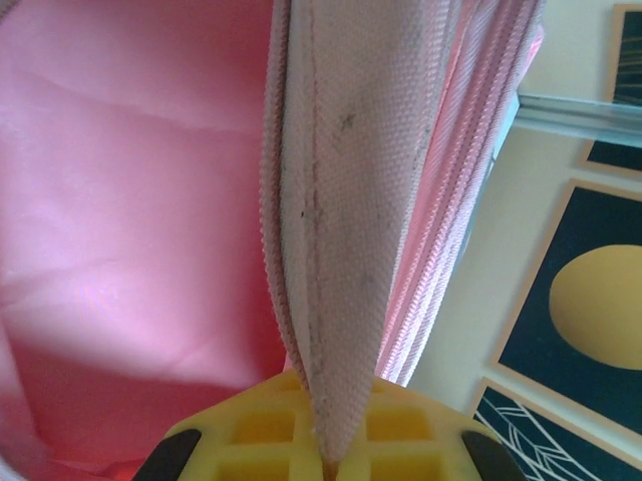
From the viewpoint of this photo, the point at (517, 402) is 62.0cm away.
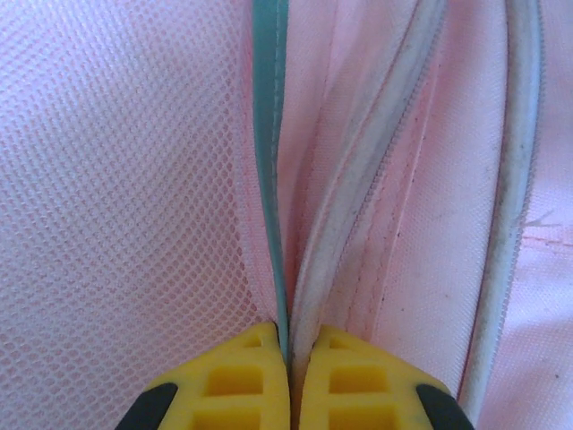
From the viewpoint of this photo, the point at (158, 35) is 9.8cm away.
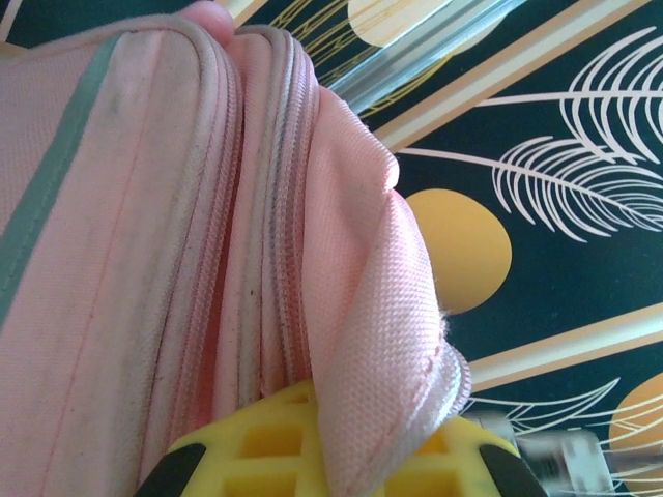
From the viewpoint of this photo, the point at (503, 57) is 50.2cm away.
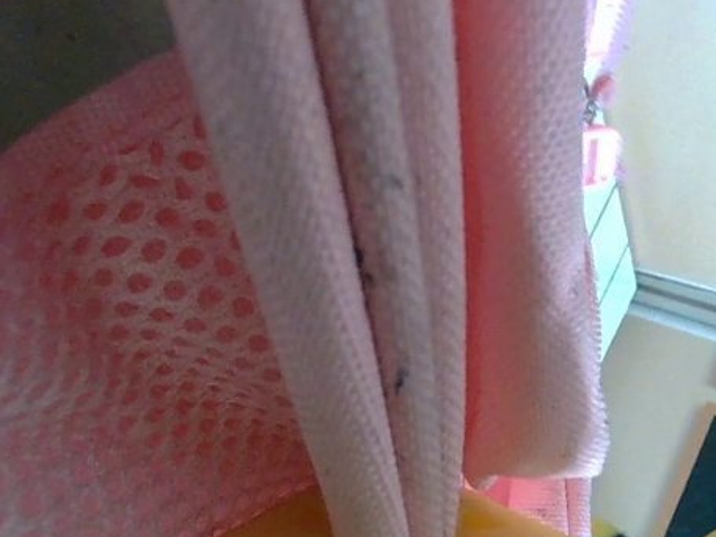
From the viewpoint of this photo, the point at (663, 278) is 68.3cm away.
